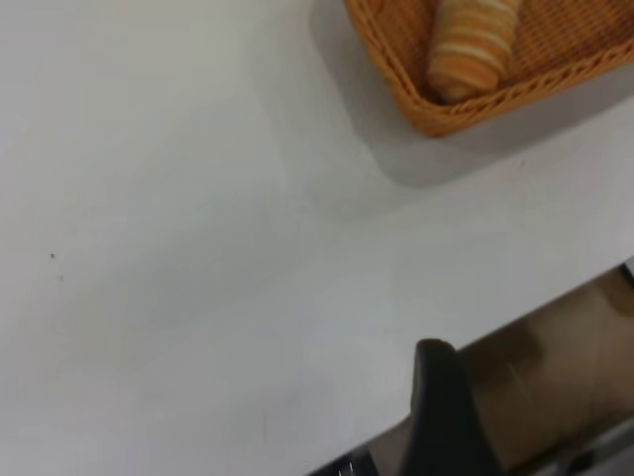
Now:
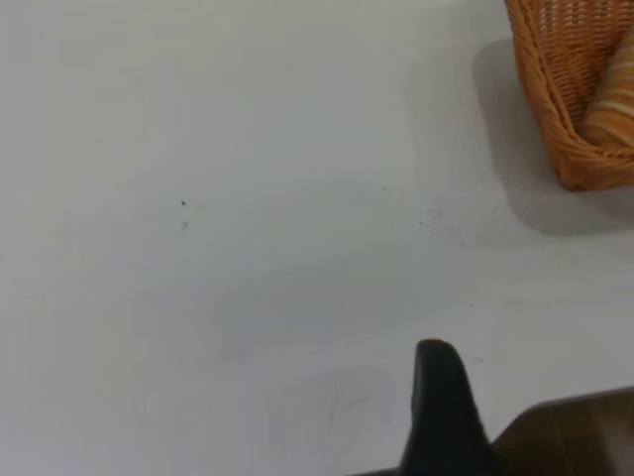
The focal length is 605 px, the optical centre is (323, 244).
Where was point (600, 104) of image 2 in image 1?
[440, 48]
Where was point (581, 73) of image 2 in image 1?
[415, 12]
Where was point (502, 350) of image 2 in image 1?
[401, 314]
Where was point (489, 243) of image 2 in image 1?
[367, 211]
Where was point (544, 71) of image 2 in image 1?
[376, 35]
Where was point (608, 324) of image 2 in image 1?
[488, 263]
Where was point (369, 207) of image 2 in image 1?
[244, 202]
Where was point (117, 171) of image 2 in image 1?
out of view
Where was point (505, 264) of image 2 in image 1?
[386, 228]
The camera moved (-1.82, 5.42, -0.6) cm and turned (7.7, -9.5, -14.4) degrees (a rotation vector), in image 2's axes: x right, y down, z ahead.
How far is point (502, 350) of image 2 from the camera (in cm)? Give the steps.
In image 1: (401, 314)
Lens distortion: small
Without the rotation = (401, 314) rotated by (-7.7, 9.5, 14.4) degrees = (477, 433)
Shift in y = 433 − 350 = 83 px
Pixels from centre = 433 − 244 = 189 px
Depth = (focal length × move down − pixels from centre × move ahead) / shift = (605 × 5.42 − 189 × (-0.6)) / 83 = (3279.1 − (-113.4)) / 83 = 3392.5 / 83 = 40.9 cm
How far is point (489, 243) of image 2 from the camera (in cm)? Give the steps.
In image 1: (367, 211)
Lens distortion: small
Without the rotation = (367, 211) rotated by (-7.7, 9.5, 14.4) degrees = (466, 317)
Shift in y = 317 − 243 = 74 px
Pixels from centre = 317 − 244 = 73 px
Depth = (focal length × move down − pixels from centre × move ahead) / shift = (605 × 5.42 − 73 × (-0.6)) / 74 = (3279.1 − (-43.8)) / 74 = 3322.9 / 74 = 44.9 cm
